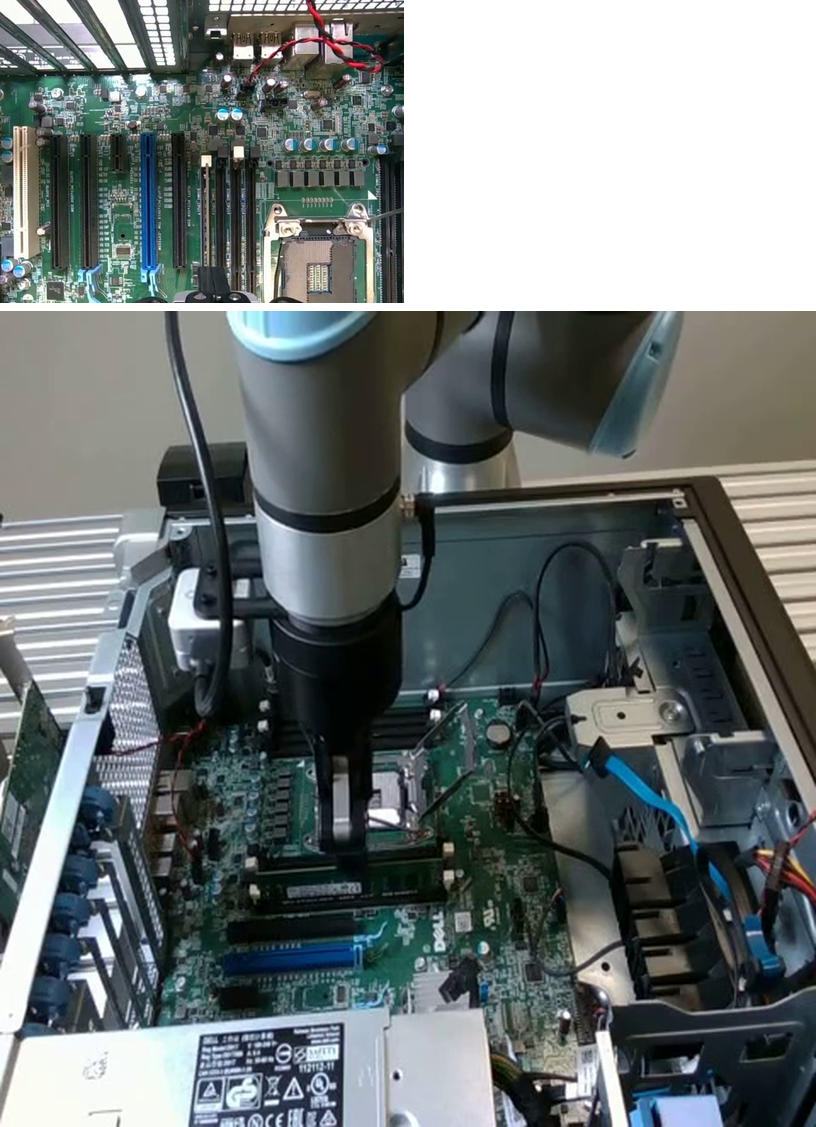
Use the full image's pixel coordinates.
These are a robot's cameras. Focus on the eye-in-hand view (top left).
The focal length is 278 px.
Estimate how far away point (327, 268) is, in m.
0.191
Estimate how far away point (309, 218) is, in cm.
18.9
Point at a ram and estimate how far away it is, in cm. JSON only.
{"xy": [206, 211], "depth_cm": 18.6}
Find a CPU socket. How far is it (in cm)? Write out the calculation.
Location: (320, 266)
Edges: (262, 266), (373, 265)
Apparent size = √((373 - 262)² + (266 - 265)²) = 111 px
Actual size ≈ 7.8 cm
Depth = focal length · actual size / apparent size = 278 · 7.8 / 111 = 19.5 cm
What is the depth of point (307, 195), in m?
0.191
